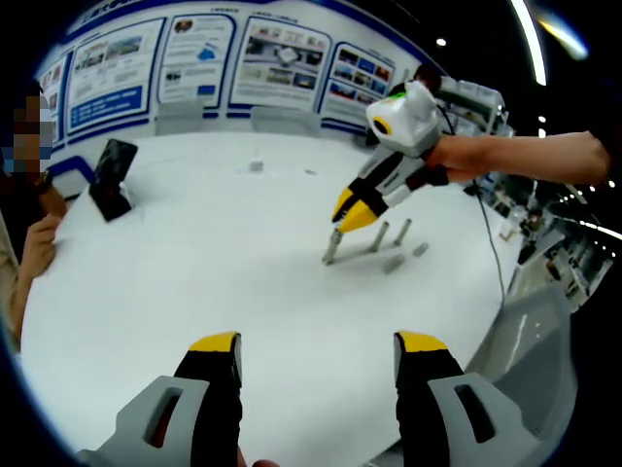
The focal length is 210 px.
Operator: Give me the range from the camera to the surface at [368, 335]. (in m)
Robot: The surface at [368, 335] sits about 0.219 metres away.
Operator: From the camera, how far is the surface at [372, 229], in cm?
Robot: Roughly 41.4 centimetres from the viewpoint.
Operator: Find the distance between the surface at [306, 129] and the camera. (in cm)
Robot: About 109.8 centimetres from the camera.
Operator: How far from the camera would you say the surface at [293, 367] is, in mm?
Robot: Close to 173 millimetres.
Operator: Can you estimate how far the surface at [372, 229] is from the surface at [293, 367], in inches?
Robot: 12.4 inches or so.
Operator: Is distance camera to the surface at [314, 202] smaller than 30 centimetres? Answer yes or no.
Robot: No
